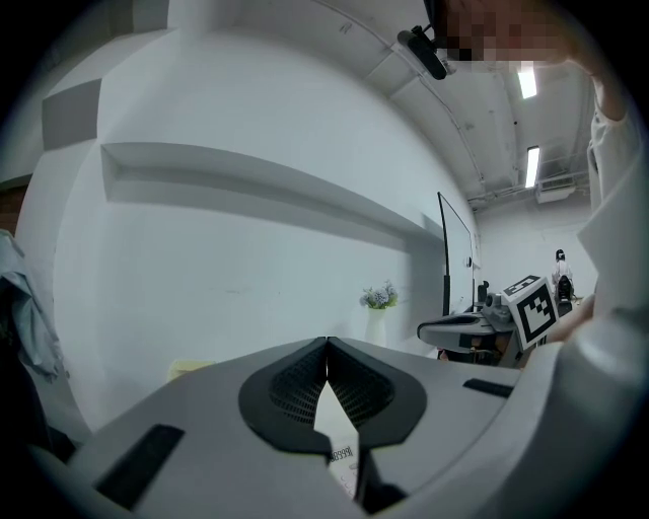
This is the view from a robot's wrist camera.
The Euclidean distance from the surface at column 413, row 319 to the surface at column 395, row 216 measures 818 mm.
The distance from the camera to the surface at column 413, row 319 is 1061 mm.
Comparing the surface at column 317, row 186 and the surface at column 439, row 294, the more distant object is the surface at column 439, row 294.
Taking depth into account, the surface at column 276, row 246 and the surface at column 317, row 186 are 298 mm apart.
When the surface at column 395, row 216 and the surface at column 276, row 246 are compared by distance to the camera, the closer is the surface at column 276, row 246.
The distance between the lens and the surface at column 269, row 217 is 580 mm.
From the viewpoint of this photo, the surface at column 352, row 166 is 633 mm away.
